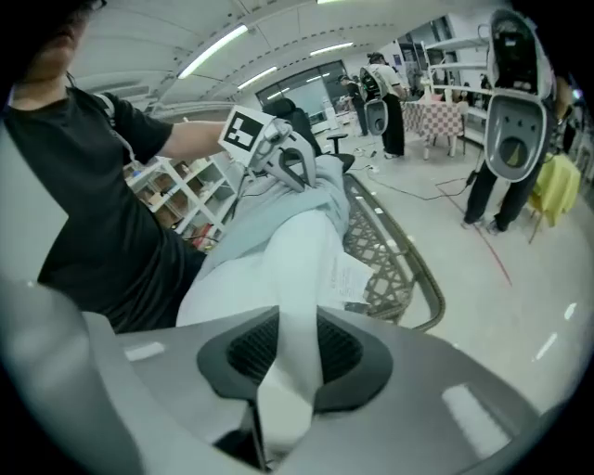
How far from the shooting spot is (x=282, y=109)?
1063mm

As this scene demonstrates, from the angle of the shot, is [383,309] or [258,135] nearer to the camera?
[258,135]

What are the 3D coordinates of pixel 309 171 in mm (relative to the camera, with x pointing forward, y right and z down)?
(243, 24, -124)

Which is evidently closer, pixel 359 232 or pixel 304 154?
pixel 304 154

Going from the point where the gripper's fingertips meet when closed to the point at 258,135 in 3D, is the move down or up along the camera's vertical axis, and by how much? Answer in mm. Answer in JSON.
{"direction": "up", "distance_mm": 215}

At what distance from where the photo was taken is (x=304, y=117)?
1.19 m

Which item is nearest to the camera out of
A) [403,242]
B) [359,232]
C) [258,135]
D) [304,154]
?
[258,135]

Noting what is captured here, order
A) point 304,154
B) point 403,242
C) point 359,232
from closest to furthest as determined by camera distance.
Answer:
point 304,154
point 403,242
point 359,232

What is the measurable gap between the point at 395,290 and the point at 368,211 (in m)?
0.25

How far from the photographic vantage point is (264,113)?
16.9 cm

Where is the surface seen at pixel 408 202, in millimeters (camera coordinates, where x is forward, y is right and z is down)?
(1157, 1125, -355)

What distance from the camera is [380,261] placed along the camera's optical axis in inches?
11.70

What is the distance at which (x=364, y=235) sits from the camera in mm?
362

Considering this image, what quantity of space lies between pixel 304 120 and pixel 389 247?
154.3 centimetres

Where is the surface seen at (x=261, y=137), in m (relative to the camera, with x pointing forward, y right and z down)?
(0.192, -0.056, -0.160)

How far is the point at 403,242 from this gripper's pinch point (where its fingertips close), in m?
0.33

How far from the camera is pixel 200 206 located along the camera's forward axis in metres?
1.93

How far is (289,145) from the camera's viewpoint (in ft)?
0.72

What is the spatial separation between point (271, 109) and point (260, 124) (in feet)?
4.45

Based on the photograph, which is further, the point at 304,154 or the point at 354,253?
the point at 354,253

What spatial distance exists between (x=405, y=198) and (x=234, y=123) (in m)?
1.62

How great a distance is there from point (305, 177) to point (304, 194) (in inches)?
1.36

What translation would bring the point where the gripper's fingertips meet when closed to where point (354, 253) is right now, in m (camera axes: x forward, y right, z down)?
(0.236, 0.155, -0.013)

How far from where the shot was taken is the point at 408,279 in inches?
9.59

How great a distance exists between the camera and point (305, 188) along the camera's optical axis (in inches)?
10.48

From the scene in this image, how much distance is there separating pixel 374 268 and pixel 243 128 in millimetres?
374
